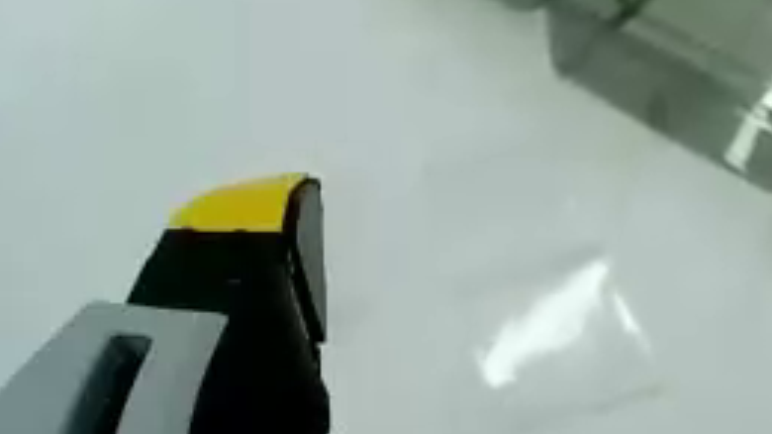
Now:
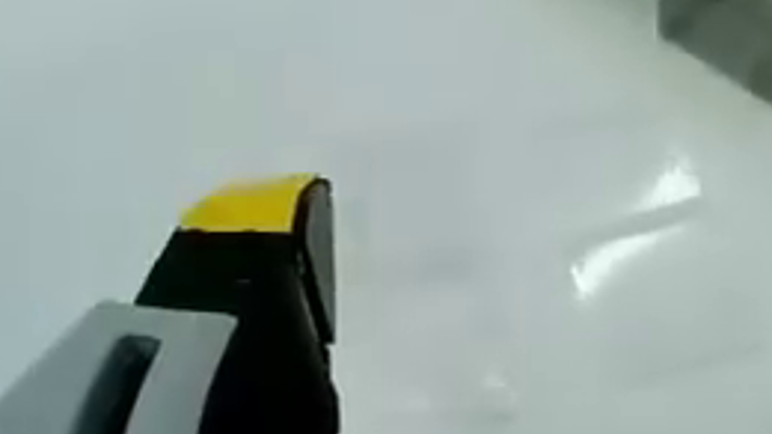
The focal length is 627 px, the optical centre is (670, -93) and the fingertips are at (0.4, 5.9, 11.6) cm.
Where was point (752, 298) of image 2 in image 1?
[653, 342]
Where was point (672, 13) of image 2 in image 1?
[566, 48]
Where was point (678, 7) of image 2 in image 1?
[572, 41]
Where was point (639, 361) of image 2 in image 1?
[541, 408]
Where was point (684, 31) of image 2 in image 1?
[578, 65]
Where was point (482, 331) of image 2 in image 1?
[388, 377]
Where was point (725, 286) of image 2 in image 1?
[625, 330]
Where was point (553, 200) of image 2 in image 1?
[450, 245]
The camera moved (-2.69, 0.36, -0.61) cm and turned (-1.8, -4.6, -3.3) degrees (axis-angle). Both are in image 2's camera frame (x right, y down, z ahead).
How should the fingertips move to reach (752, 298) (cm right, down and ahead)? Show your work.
Same point in image 1: (653, 342)
Lens distortion: too large to triangulate
Depth by eye ≈ 17.2 cm
Right of the camera ≈ 2.7 cm
Down from the camera ≈ 12.6 cm
Offset = (right, down, depth) - fingertips = (2.7, 12.6, 17.2) - (0.4, 5.9, 11.6) = (2.3, 6.7, 5.6) cm
Between the fingers? no
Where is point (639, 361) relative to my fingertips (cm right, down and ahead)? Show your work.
Same point in image 1: (541, 408)
Lens distortion: too large to triangulate
Depth by eye ≈ 15.2 cm
Right of the camera ≈ -0.9 cm
Down from the camera ≈ 13.6 cm
Offset = (right, down, depth) - fingertips = (-0.9, 13.6, 15.2) - (0.4, 5.9, 11.6) = (-1.3, 7.7, 3.6) cm
Between the fingers? no
